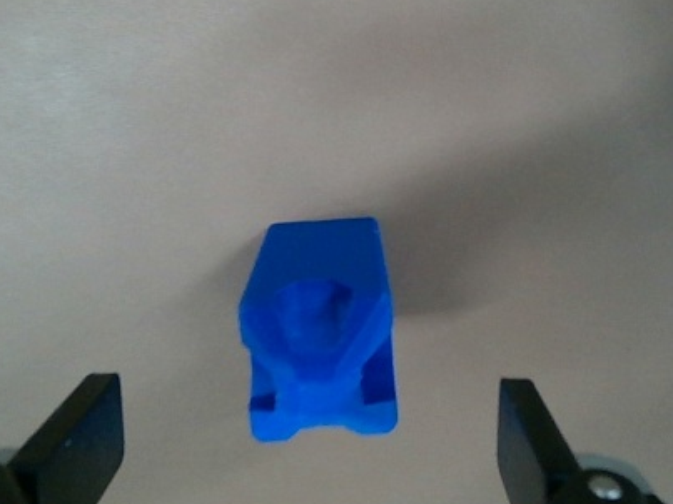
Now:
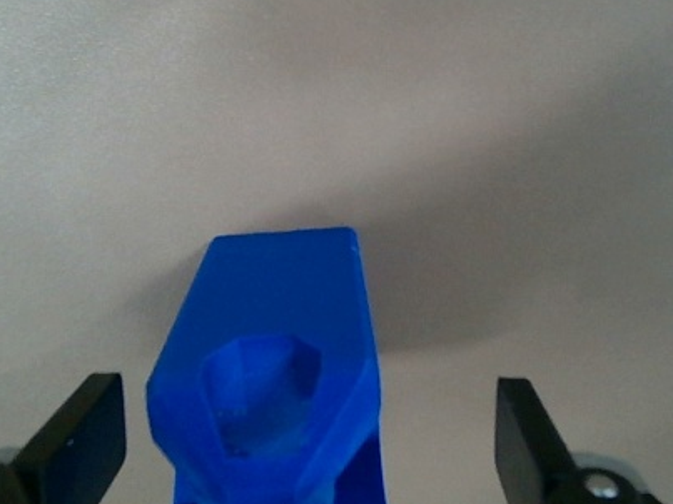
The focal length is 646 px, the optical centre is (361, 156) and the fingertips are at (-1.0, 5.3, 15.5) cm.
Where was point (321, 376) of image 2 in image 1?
[352, 302]
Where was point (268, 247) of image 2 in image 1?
[312, 230]
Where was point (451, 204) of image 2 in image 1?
[449, 200]
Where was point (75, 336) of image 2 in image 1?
[164, 300]
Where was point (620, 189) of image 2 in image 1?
[580, 189]
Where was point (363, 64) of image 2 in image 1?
[382, 95]
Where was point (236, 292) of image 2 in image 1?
[291, 257]
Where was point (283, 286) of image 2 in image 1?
[324, 253]
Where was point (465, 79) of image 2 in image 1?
[459, 105]
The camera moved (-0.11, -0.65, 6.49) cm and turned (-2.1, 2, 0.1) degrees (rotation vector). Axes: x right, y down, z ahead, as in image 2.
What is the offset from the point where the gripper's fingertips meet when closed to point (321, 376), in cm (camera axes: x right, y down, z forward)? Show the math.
Match in image 1: (352, 302)
Lens distortion: small
Corrected for the turn = (352, 302) rotated by (2.1, -2, -0.1) degrees = (330, 277)
Parallax in y = 277 - 376 = -99 px
Pixels from centre = 277 - 156 = 121 px
Depth = (focal length * move down - pixels from centre * move ahead) / parallax = (646 * (-0.65) - 121 * 6.49) / (-99) = (-419.9 - 785.29) / (-99) = -1205.19 / (-99) = 12.2 cm
Right of the camera = (x - centre x) * depth / focal length = (321 - 361) * 12.2 / 646 = -0.8 cm
Down from the camera = (y - centre y) * depth / focal length = (376 - 156) * 12.2 / 646 = 4.2 cm
Offset = (right, down, depth) - fingertips = (-0.8, 4.2, 12.2) - (-1.0, 5.3, 15.5) = (0.2, -1.1, -3.3) cm
Between the fingers? maybe
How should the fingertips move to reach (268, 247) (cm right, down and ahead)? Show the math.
Match in image 1: (312, 230)
Lens distortion: small
Corrected for the turn = (312, 230) rotated by (2.1, -2, -0.1) degrees = (290, 206)
Parallax in y = 206 - 247 = -41 px
Pixels from centre = 206 - 156 = 50 px
Depth = (focal length * move down - pixels from centre * move ahead) / parallax = (646 * (-0.65) - 50 * 6.49) / (-41) = (-419.9 - 324.5) / (-41) = -744.4 / (-41) = 18.2 cm
Right of the camera = (x - centre x) * depth / focal length = (268 - 361) * 18.2 / 646 = -2.6 cm
Down from the camera = (y - centre y) * depth / focal length = (247 - 156) * 18.2 / 646 = 2.6 cm
Offset = (right, down, depth) - fingertips = (-2.6, 2.6, 18.2) - (-1.0, 5.3, 15.5) = (-1.6, -2.7, 2.7) cm
Between the fingers? no
